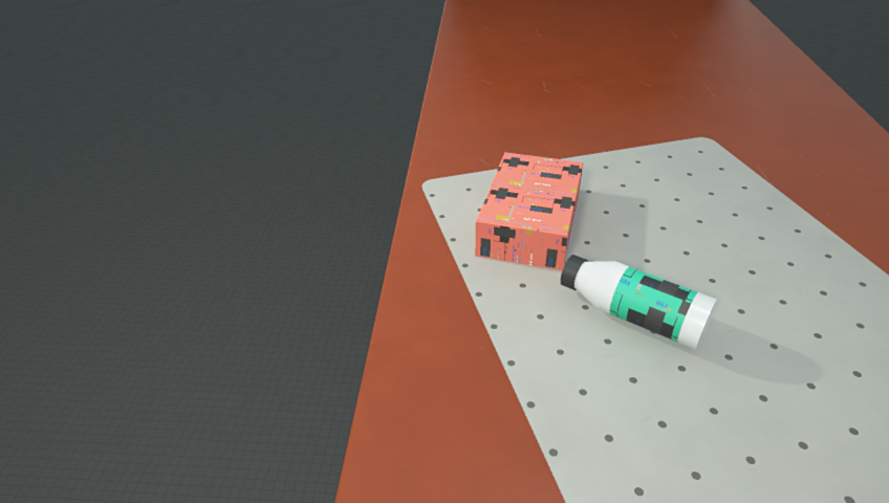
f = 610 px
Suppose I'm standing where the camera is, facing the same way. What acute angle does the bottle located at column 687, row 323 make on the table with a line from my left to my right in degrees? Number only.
35
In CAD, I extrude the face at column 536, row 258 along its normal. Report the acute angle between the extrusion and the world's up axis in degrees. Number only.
90
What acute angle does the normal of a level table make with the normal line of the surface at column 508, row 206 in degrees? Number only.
0
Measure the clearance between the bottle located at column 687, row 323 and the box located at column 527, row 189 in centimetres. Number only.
1.4
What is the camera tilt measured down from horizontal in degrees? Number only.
38
